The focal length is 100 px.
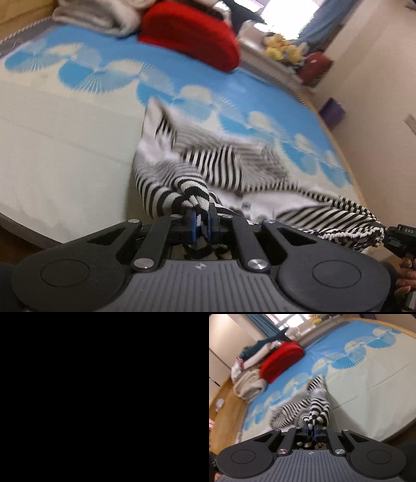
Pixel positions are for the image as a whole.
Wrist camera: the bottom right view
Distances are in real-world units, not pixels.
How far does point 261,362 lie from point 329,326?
1.06 m

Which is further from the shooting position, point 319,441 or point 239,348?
point 239,348

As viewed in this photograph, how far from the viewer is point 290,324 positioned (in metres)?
1.64

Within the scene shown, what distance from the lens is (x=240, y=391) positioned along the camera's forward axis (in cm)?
114.2

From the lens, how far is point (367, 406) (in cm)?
30.8

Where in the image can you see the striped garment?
[320, 407]

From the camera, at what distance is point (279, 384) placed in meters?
0.94

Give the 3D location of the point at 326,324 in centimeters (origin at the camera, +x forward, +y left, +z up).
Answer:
(106.9, -22.7, 110.7)

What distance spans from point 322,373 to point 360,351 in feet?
0.94

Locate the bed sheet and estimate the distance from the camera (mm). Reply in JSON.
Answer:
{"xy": [370, 380], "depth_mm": 351}

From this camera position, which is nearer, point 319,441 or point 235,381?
point 319,441

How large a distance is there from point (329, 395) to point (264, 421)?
1.865 feet

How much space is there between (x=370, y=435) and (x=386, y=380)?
23.0cm

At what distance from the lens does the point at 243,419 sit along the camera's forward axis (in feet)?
3.73

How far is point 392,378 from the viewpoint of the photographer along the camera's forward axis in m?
0.29

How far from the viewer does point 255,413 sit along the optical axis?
0.95 metres

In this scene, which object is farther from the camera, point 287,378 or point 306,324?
point 306,324

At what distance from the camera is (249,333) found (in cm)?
102.3

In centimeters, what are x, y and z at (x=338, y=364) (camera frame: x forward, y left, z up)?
(54.8, -16.3, 22.3)
